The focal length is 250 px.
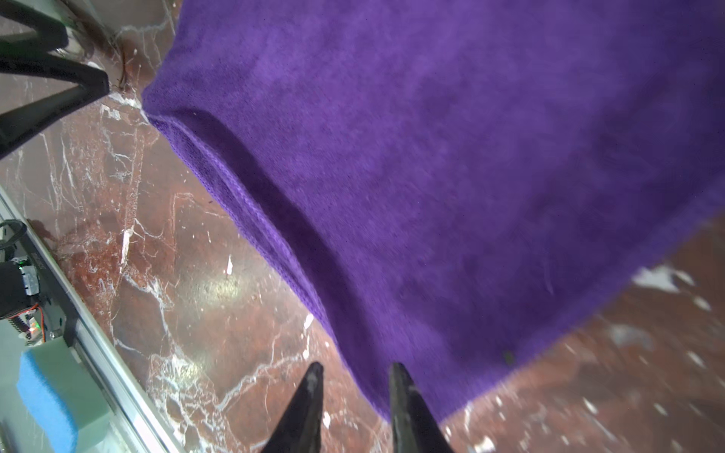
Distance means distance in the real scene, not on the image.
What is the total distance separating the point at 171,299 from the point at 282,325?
0.123 metres

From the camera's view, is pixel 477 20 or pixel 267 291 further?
pixel 267 291

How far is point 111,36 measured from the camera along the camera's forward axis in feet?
0.751

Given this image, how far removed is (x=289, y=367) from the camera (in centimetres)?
17.3

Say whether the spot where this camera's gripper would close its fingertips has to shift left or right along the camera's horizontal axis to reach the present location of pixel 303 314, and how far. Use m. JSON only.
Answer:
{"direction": "left", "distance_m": 0.031}

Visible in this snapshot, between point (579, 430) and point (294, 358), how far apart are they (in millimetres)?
149

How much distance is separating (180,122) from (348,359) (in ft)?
0.573

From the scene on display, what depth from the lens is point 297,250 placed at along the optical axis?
146mm

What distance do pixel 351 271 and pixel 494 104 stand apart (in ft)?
0.323

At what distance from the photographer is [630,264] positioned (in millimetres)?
97

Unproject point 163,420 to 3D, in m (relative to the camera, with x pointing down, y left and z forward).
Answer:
(0.174, 0.183, 0.246)

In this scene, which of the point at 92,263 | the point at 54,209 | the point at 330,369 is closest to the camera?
the point at 330,369

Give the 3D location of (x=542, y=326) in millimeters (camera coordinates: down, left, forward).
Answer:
(39, -81, 109)

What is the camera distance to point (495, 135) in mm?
106

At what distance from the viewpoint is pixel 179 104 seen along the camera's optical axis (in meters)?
0.177

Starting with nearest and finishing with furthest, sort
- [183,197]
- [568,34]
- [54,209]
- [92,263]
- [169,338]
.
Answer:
[568,34]
[183,197]
[169,338]
[92,263]
[54,209]

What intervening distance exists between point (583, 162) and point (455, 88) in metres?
0.056

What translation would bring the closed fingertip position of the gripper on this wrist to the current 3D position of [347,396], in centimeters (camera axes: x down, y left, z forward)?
(4.6, 0.2, 6.2)

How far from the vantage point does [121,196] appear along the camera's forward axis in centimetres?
24.4

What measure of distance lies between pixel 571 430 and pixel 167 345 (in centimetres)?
29.1

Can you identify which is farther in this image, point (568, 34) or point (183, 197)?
point (183, 197)

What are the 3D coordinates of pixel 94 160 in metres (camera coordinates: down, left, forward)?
(-0.065, 0.263, 0.260)

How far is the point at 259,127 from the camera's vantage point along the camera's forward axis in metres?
0.154

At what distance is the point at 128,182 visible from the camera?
23.7cm

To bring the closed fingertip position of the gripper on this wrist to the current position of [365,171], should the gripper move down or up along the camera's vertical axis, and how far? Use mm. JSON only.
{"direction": "up", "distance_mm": 77}

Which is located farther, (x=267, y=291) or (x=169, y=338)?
(x=169, y=338)

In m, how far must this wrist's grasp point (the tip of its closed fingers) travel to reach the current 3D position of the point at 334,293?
0.052
